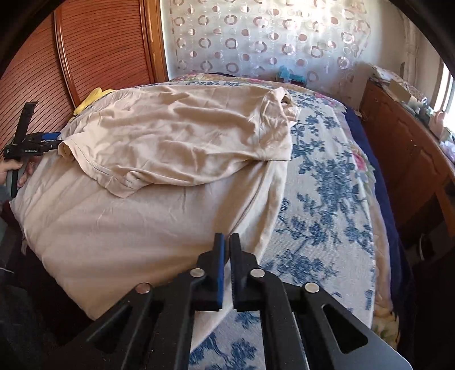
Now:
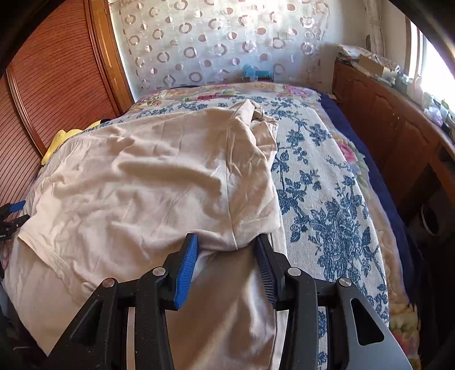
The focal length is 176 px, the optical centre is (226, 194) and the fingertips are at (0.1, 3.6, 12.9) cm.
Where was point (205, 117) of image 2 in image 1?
[247, 90]
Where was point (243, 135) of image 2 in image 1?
[275, 103]
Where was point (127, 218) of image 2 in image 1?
[179, 139]
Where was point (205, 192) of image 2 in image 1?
[243, 131]
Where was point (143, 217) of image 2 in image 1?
[194, 139]
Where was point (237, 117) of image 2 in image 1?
[272, 93]
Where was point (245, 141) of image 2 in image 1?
[276, 106]
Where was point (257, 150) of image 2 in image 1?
[283, 114]
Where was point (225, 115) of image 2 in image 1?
[263, 91]
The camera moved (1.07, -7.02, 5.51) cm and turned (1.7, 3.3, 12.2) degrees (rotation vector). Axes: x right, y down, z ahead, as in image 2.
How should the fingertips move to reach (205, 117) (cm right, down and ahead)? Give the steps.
Same point in image 1: (247, 90)
Lens distortion: too large to triangulate
Depth by eye ≈ 21.2 cm
Right of the camera ≈ -2.8 cm
Down from the camera ≈ -10.0 cm
From the fingertips = (right, down, depth) - fingertips = (-2.8, -10.0, 21.2) - (0.1, 3.6, 12.9) = (-2.9, -13.6, 8.3) cm
Would closing now pinch that exact spot? no
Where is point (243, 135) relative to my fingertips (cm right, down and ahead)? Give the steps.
Same point in image 1: (275, 103)
Lens distortion: too large to triangulate
Depth by eye ≈ 17.6 cm
Right of the camera ≈ 1.7 cm
Down from the camera ≈ -6.2 cm
From the fingertips = (right, down, depth) - fingertips = (1.7, -6.2, 17.6) - (0.1, 3.6, 12.9) = (1.6, -9.8, 4.7) cm
Would closing now pinch that exact spot? no
